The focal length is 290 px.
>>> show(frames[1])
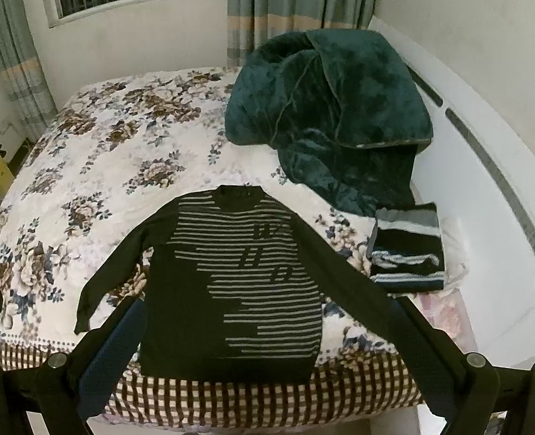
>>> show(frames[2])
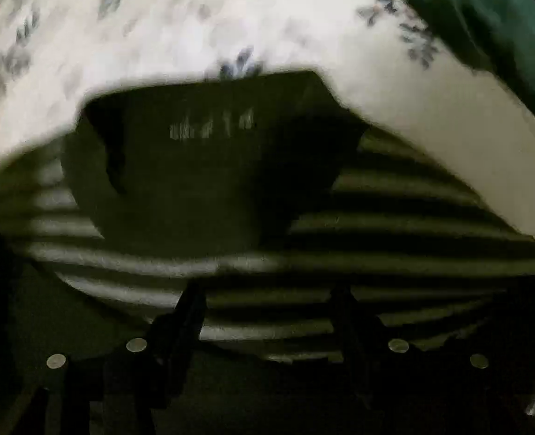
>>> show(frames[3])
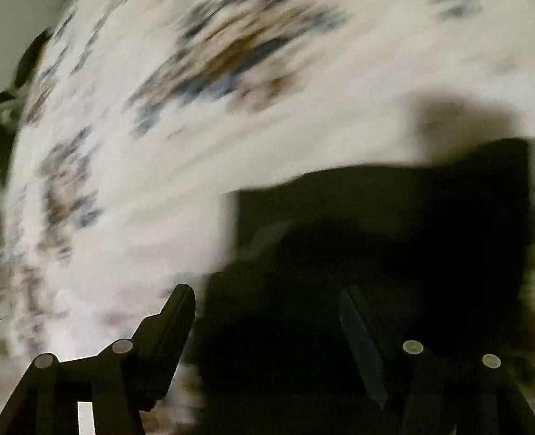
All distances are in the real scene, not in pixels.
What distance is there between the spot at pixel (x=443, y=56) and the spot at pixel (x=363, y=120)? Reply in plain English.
The spot at pixel (x=443, y=56) and the spot at pixel (x=363, y=120) sit about 69 millimeters from each other.
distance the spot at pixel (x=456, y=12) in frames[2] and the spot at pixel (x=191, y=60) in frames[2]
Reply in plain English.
From the spot at pixel (x=456, y=12) in frames[2] to the spot at pixel (x=191, y=60) in frames[2] it is 176 millimeters.
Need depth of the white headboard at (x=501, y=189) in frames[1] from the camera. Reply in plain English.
From the lens, the white headboard at (x=501, y=189) in frames[1] is about 625 millimeters away.
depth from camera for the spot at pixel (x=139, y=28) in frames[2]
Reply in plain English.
The spot at pixel (x=139, y=28) in frames[2] appears at a camera distance of 171 millimeters.
